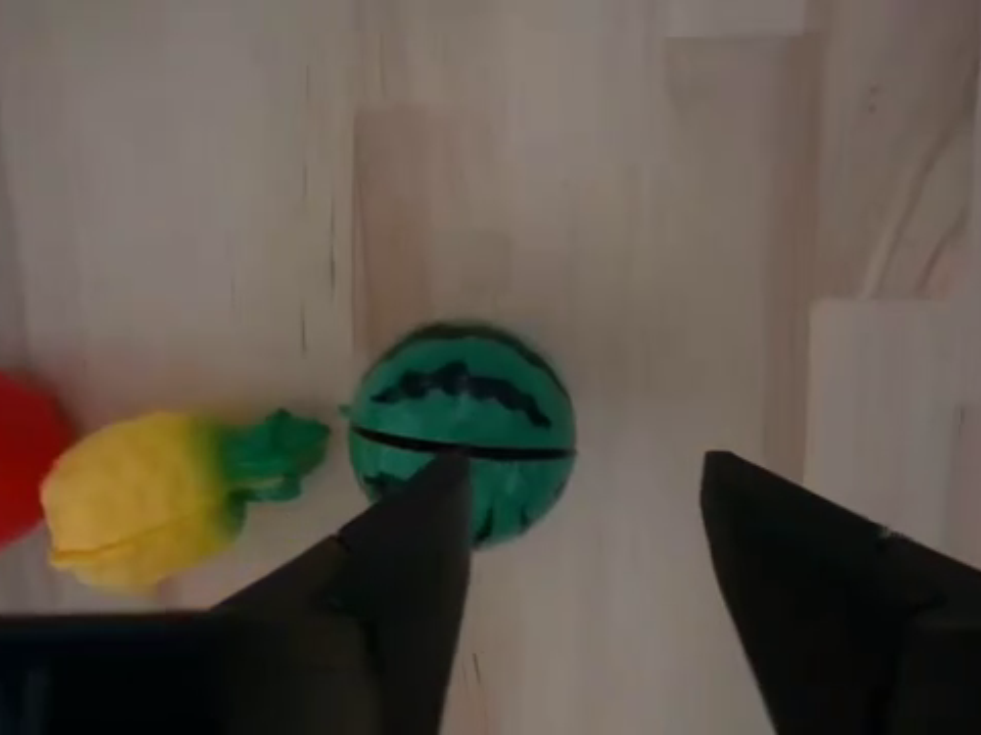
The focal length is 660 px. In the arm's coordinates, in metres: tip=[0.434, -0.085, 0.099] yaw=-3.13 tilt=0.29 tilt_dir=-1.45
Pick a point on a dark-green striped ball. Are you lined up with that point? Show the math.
Dark-green striped ball: pixel (462, 431)
Where the gripper would land: (579, 437)
Gap right in the picture ≈ -0.026 m
Gap up in the picture ≈ 0.004 m
Picture right, in the arm's axes = (cos(yaw), sin(yaw)) = (cos(-3.13), sin(-3.13)) = (-1.000, -0.012)
Picture up, in the arm's axes = (-sin(yaw), cos(yaw)) = (0.012, -1.000)
Move = gap right * picture right + gap up * picture up = -0.026 * (-1.000, -0.012) + 0.004 * (0.012, -1.000) = (0.026, -0.004) m
Target = tip + move = (0.434, -0.085) + (0.026, -0.004) = (0.460, -0.089) m
Length of the move = sqrt(0.026^2 + (-0.004)^2) = 0.026 m
Lined up (within 0.02 m)? 0.026 >= 0.02, so no
